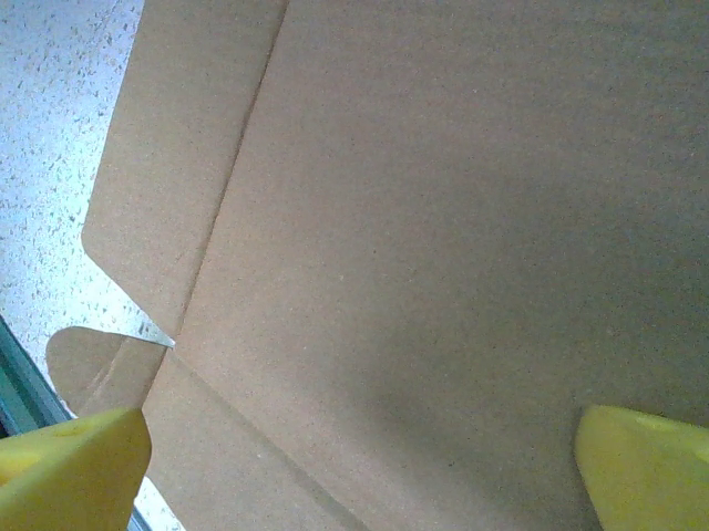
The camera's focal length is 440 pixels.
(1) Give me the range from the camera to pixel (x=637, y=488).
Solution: Around 7.5 cm
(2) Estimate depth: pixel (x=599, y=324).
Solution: Around 9.3 cm
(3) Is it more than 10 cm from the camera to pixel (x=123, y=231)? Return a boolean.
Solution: True
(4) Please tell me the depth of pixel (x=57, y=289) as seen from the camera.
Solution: Around 23.4 cm
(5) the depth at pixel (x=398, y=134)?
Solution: Around 12.3 cm
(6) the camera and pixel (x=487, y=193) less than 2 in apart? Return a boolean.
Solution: False
